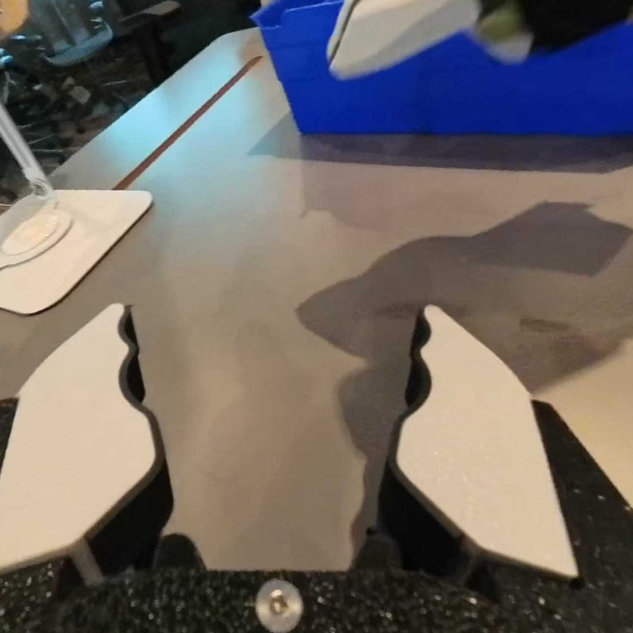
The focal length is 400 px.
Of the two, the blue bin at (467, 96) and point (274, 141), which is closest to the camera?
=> The blue bin at (467, 96).
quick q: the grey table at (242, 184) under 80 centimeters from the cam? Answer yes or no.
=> Yes.
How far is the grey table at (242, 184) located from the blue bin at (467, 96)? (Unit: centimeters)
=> Approx. 18.9 centimeters.
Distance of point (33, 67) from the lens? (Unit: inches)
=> Approx. 108.5 inches.
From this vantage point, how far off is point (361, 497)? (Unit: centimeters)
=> Approx. 16.6 centimeters.
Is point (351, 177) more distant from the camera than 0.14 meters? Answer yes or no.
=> Yes.
